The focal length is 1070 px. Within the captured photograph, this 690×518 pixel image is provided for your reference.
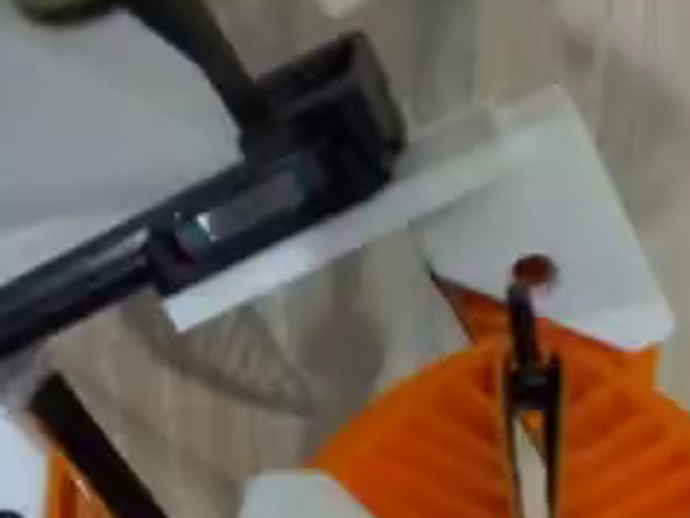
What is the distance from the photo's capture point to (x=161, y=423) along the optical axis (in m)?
0.436

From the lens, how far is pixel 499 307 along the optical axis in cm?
22.1

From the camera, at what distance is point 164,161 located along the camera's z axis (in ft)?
0.596

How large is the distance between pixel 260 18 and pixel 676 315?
19.0cm

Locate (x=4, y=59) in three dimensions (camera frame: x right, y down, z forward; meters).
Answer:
(-0.038, -0.022, 0.131)

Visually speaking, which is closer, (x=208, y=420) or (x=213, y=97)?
(x=213, y=97)

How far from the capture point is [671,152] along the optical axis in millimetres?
384

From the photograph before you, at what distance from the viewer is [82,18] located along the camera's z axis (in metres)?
0.096

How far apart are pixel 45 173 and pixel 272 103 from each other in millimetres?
55

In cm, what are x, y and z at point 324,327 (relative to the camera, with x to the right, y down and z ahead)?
(-0.7, 2.7, 41.8)

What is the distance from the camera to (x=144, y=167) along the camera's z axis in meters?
0.181

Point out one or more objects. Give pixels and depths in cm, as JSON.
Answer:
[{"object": "screw", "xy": [522, 330], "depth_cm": 18.5}, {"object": "white empty holder", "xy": [572, 196], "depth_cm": 20.7}]

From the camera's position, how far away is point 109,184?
0.181 m

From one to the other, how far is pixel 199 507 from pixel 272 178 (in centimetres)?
28.2

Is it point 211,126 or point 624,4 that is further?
point 624,4

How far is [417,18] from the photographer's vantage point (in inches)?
14.84

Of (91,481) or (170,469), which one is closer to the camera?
(91,481)
